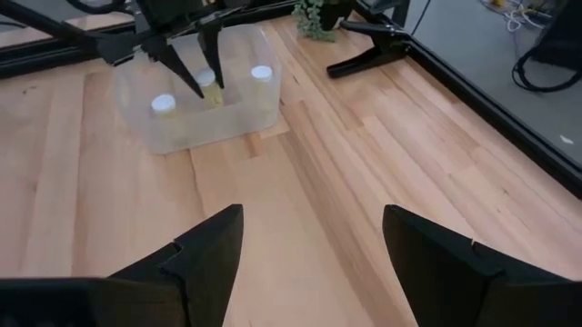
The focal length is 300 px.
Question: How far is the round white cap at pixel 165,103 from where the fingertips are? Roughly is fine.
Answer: 297 mm.

